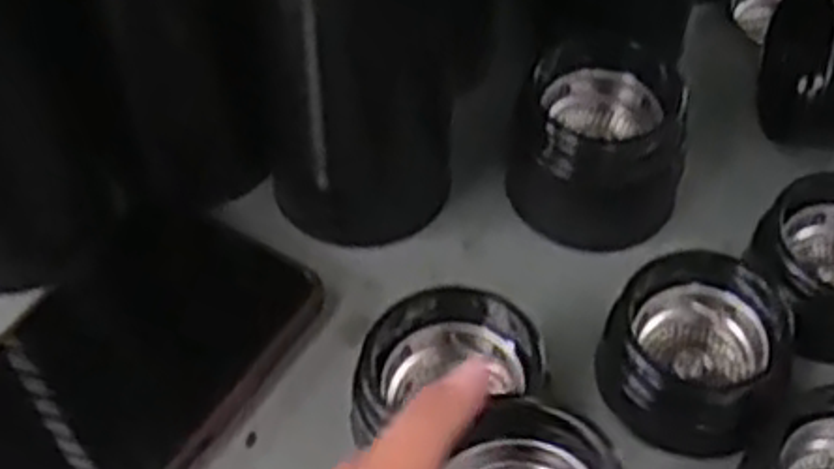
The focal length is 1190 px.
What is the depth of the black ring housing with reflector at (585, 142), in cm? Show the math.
Edges: (596, 33), (596, 252)
Physical size ≈ 7.8 cm
Size in the image = 252 − 33 = 219 px
Distance = focal length × physical size ÷ size in the image = 1190 × 7.8 ÷ 219 = 42.4 cm
